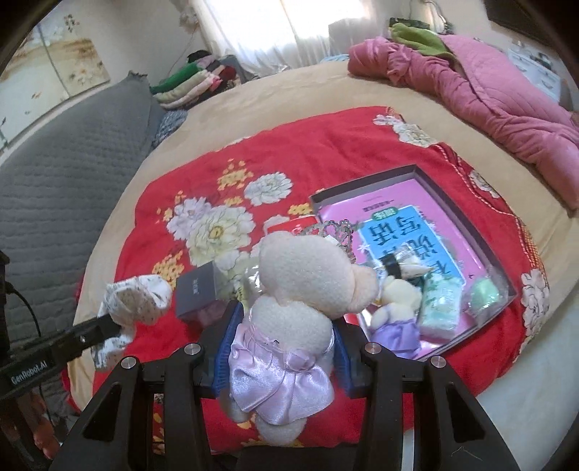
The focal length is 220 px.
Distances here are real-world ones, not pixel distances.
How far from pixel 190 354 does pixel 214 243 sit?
14.55 inches

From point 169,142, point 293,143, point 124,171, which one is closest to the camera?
point 293,143

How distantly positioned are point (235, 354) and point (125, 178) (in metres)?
1.175

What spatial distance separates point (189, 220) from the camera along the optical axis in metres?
0.509

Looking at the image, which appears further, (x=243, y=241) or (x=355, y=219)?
(x=243, y=241)

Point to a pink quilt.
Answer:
(507,91)

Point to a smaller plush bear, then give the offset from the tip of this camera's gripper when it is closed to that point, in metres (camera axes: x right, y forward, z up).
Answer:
(396, 308), offset (0.126, 0.097, -0.032)

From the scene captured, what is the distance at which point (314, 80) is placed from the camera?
3.147 feet

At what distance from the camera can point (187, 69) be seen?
1.255 metres

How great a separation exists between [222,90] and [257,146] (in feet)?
4.726

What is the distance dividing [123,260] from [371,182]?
60.2 cm

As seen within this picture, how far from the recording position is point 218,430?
0.216 metres

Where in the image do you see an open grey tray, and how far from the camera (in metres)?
(467, 221), 0.263 metres

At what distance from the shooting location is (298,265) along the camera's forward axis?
9.2cm

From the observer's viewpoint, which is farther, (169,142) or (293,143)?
(169,142)

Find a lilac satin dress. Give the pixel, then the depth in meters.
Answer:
(282,383), 0.076 meters

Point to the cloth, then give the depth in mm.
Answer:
(136, 299), 131 mm

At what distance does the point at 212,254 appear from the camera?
1.332 ft

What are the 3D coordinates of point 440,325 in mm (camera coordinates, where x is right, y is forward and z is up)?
(178, 200, -88)

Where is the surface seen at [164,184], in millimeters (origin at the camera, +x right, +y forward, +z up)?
(-383, 619, 202)

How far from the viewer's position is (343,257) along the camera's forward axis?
9.4 cm

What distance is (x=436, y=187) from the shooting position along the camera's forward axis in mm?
319
